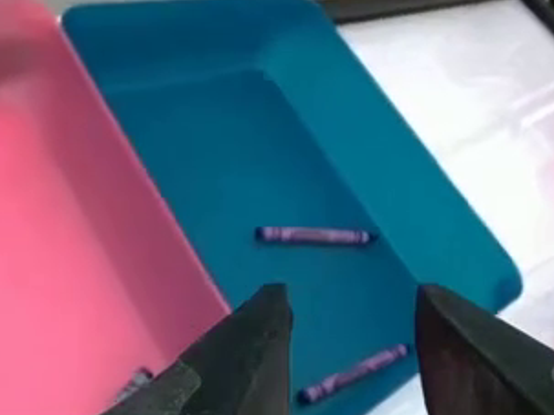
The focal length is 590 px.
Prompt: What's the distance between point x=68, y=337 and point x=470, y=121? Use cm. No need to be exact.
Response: 44 centimeters

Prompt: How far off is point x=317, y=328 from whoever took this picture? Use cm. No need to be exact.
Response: 35 centimeters

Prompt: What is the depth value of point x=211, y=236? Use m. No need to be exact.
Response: 0.35 meters

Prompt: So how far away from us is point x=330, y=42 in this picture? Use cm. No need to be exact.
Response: 42 centimeters

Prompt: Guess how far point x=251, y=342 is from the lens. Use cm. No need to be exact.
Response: 8 centimeters

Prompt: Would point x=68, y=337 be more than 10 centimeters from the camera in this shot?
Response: yes

